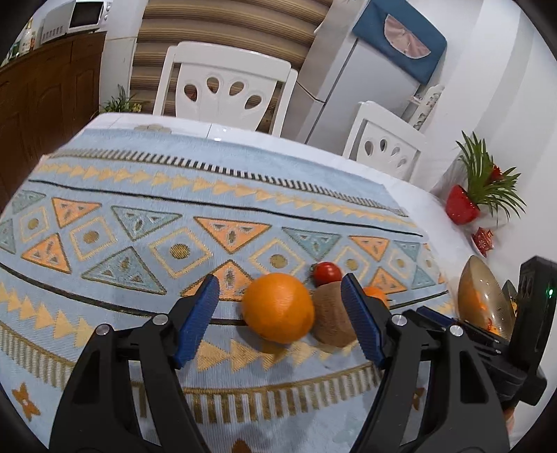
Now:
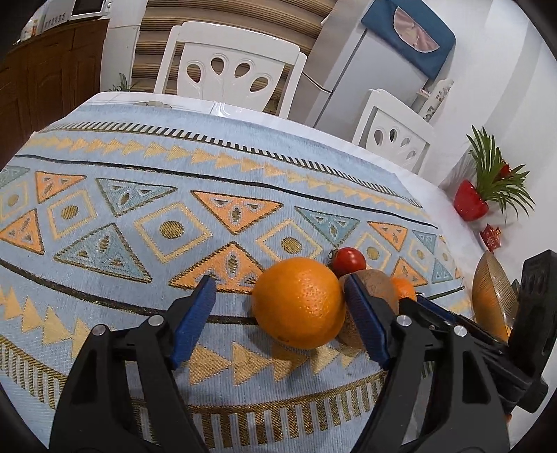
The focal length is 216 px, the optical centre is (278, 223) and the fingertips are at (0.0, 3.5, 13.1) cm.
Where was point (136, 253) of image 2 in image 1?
[152, 271]
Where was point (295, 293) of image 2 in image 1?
[273, 301]
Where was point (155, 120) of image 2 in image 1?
[157, 146]
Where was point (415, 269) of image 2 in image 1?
[394, 277]
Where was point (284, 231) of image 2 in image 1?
[272, 249]
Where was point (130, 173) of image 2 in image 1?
[140, 201]
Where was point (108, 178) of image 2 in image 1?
[122, 206]
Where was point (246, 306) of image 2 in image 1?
[239, 311]
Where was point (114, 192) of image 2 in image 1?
[128, 219]
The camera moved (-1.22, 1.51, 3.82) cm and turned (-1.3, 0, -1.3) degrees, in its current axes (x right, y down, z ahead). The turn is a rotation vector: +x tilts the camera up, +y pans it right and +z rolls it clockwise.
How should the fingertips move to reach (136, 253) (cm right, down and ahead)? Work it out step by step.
Same point in image 1: (152, 271)
Lens distortion: large, but it has little effect on this depth
Corrected for the turn = (152, 271) rotated by (1.3, 0, 1.3) degrees = (152, 263)
Shift in x = 152 − 136 = 16 px
Pixels from centre = 152 − 278 = -126 px
Depth = (focal length × move right − pixels from centre × move ahead) ÷ shift = (216 × (-1.22) − (-126) × 3.82) ÷ 16 = (-263.52 − (-481.32)) ÷ 16 = 217.8 ÷ 16 = 13.6 cm
Right of the camera ≈ -10.8 cm
Down from the camera ≈ 2.3 cm
Offset = (right, down, depth) − fingertips = (-10.8, 2.3, 13.6) − (0.0, 3.5, 13.1) = (-10.8, -1.2, 0.5) cm
Between the fingers? no
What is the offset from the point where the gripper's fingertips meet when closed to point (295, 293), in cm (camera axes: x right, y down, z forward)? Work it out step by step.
Same point in image 1: (273, 301)
Lens distortion: small
Corrected for the turn = (273, 301) rotated by (1.3, 0, 1.3) degrees = (271, 295)
Shift in x = 271 − 295 = -24 px
Pixels from centre = 271 − 278 = -7 px
Depth = (focal length × move right − pixels from centre × move ahead) ÷ shift = (216 × (-1.22) − (-7) × 3.82) ÷ (-24) = (-263.52 − (-26.74)) ÷ (-24) = -236.78 ÷ (-24) = 9.9 cm
Right of the camera = (x − centre x) × depth ÷ focal length = (295 − 278) × 9.9 ÷ 216 = 0.8 cm
Down from the camera = (y − centre y) × depth ÷ focal length = (293 − 223) × 9.9 ÷ 216 = 3.2 cm
Offset = (right, down, depth) − fingertips = (0.8, 3.2, 9.9) − (0.0, 3.5, 13.1) = (0.8, -0.3, -3.2) cm
Between the fingers? maybe
